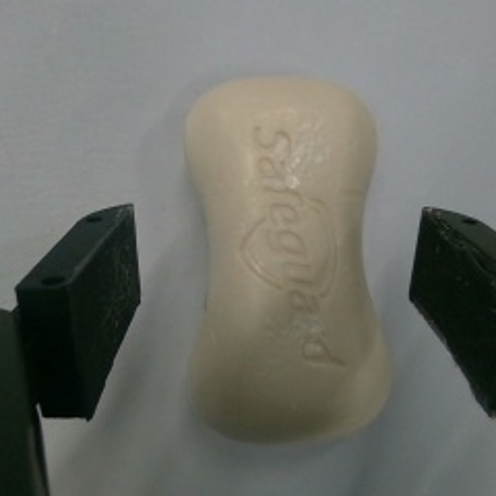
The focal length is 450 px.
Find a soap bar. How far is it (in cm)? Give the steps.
Location: (288, 358)
Edges: (282, 77), (291, 438)
Size in the image = sqrt((291 - 282)^2 + (438 - 77)^2) = 361 px
Actual size: about 9.0 cm
Distance from the camera = focal length * actual size / size in the image = 450 * 9.0 / 361 = 11.2 cm
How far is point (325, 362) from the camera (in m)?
0.10
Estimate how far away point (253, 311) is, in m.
0.10
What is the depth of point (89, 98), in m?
0.14
